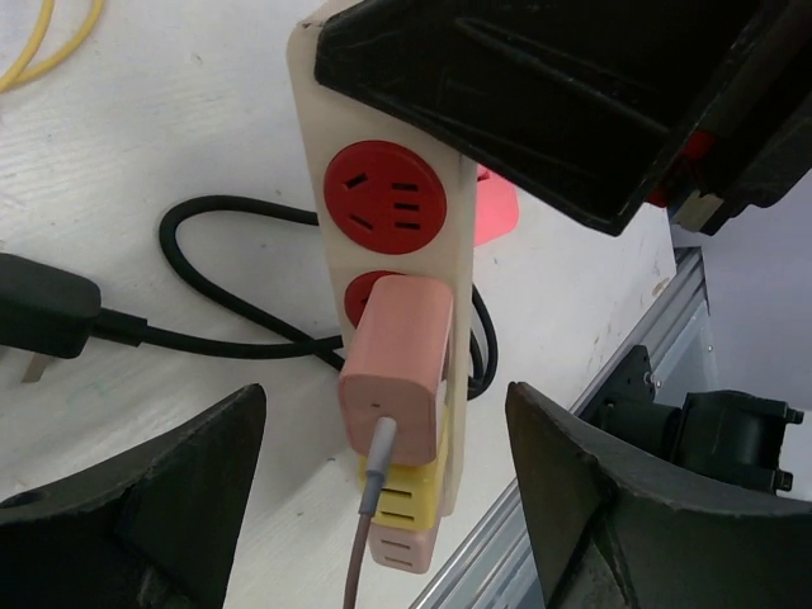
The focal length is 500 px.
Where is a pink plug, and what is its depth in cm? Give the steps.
Location: (390, 377)
Edges: (345, 364), (440, 373)
Size in pixels = √((440 − 345)² + (373 − 364)²) = 95 px
True size ≈ 2.5 cm
Depth = focal length × true size ÷ size in pixels = 500 × 2.5 ÷ 95 = 13.2 cm
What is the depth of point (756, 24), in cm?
7.8
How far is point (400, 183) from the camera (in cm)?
13.0
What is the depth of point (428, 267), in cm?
14.5
